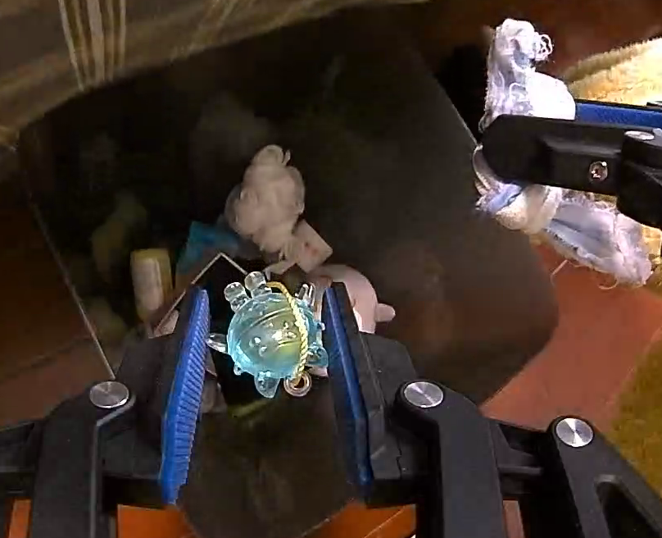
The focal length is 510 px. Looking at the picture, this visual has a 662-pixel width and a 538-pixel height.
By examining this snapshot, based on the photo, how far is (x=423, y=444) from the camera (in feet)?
0.256

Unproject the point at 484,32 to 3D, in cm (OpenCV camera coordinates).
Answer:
(17.3, -24.5, 48.5)

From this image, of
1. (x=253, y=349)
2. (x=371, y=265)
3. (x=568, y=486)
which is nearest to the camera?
(x=568, y=486)

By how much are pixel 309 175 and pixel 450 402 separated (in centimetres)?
30.7

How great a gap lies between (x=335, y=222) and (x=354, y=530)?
26.7cm

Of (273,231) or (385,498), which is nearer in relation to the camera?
(385,498)

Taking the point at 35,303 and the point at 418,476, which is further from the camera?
the point at 35,303

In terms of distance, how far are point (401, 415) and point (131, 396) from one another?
4.5 cm

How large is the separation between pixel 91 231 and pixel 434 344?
0.858ft

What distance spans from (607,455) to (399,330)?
1.000ft

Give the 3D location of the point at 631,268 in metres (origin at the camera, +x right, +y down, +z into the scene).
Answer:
(0.101, 0.004, 0.148)

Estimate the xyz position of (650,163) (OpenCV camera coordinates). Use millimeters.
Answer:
(70, -19, 92)

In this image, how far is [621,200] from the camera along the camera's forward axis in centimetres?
10.8

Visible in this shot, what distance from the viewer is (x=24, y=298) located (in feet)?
1.083

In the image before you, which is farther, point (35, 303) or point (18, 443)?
point (35, 303)

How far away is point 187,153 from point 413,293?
0.194 metres

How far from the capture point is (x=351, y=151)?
371mm

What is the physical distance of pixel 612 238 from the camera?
14.5 cm

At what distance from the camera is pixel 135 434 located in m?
0.075

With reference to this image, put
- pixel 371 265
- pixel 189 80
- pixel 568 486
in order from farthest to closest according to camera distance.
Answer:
pixel 371 265, pixel 189 80, pixel 568 486

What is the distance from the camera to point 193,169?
1.116ft

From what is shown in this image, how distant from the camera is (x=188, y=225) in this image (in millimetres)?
354

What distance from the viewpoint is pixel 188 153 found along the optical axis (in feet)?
1.102
